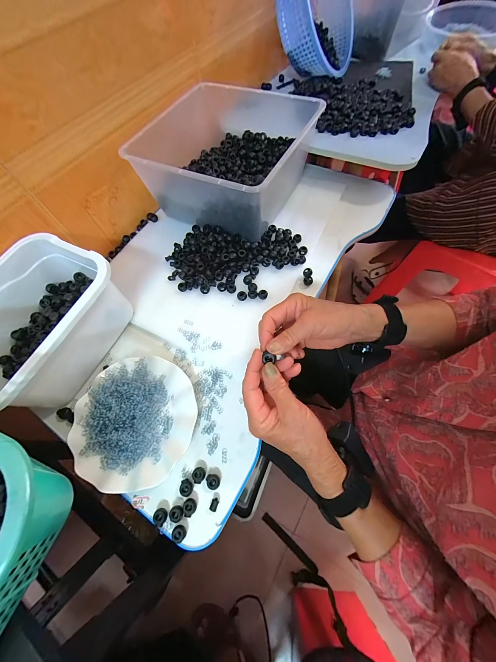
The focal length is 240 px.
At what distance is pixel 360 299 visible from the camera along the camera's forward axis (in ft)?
3.90

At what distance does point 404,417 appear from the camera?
1.041 ft

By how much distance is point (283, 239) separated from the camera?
49.2 centimetres

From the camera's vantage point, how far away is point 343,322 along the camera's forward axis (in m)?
0.28

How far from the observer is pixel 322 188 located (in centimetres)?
57.5

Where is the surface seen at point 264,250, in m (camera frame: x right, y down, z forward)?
(0.032, -0.160, 0.475)

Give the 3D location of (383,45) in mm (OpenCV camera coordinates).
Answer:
(427, -901, 762)

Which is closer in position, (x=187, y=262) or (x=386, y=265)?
(x=187, y=262)

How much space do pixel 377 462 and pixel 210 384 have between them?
0.27 meters

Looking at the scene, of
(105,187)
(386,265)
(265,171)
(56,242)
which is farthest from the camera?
(386,265)

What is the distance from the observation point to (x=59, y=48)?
0.35m

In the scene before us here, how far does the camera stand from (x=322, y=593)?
683 millimetres

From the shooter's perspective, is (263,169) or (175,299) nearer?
(175,299)

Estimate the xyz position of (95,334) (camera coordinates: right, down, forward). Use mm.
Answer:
(-247, 6, 390)

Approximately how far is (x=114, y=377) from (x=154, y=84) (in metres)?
0.57

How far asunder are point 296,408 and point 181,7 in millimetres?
755

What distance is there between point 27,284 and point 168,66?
511 millimetres

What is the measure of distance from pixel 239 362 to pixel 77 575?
0.40 metres

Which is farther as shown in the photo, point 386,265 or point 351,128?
point 386,265

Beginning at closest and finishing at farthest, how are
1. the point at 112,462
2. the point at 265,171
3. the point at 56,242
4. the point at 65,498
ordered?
1. the point at 65,498
2. the point at 112,462
3. the point at 56,242
4. the point at 265,171

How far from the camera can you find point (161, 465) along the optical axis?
33.0cm

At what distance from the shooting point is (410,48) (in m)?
0.74

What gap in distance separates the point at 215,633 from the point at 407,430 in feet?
2.94
